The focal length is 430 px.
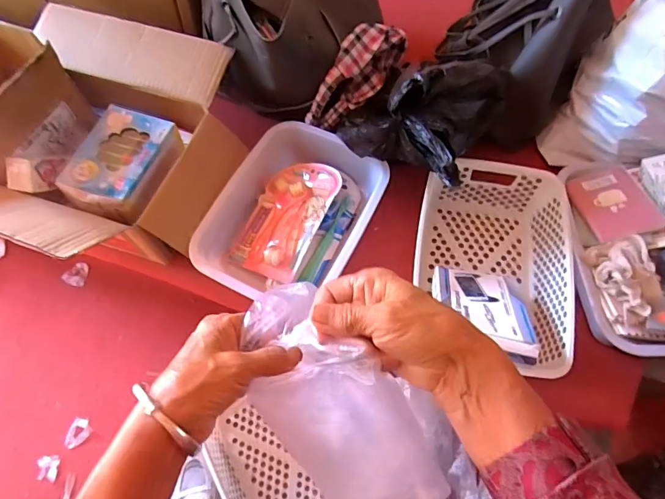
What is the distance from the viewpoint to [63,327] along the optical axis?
83.6 centimetres

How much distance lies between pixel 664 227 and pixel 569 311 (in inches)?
7.20

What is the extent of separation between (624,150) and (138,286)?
881 mm

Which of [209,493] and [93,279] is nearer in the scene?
[209,493]

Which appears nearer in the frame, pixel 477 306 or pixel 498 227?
pixel 477 306

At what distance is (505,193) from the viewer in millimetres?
675

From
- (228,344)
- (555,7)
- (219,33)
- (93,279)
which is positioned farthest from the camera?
(93,279)

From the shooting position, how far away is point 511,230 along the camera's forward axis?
693mm

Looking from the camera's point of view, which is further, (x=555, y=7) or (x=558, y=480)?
(x=555, y=7)

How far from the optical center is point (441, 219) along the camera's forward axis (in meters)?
0.705

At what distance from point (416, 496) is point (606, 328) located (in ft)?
1.185

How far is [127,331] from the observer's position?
0.863 m

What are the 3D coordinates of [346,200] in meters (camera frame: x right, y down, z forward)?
(0.022, -0.079, 0.709)

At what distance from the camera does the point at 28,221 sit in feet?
1.654

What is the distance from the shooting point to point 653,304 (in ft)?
1.762

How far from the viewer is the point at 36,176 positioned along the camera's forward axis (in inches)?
22.90

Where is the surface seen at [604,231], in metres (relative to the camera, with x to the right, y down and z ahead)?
(0.373, -0.025, 0.597)

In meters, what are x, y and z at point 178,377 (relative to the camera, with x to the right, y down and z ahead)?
(-0.101, 0.084, 0.285)

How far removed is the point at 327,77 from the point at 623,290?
0.497 metres

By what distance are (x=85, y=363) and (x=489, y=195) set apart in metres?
0.796

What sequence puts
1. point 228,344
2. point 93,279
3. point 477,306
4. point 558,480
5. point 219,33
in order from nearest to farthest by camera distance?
point 558,480 → point 228,344 → point 477,306 → point 219,33 → point 93,279

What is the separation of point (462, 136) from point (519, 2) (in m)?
0.259

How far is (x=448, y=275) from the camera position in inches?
24.05
